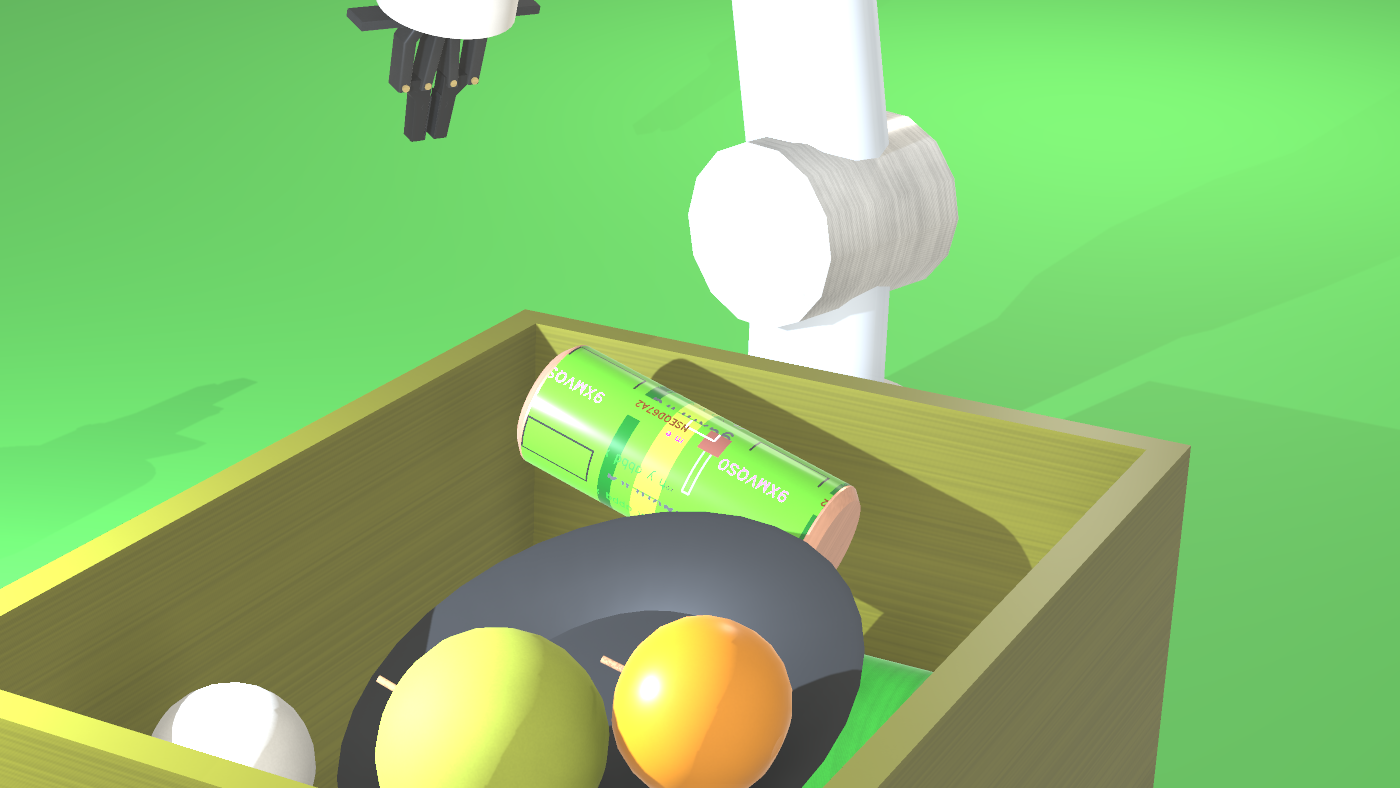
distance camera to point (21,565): 1.24 metres
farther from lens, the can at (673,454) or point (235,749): the can at (673,454)
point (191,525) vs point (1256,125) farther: point (1256,125)
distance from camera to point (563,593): 0.94 metres
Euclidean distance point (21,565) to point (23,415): 0.20 metres
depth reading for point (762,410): 1.04 metres
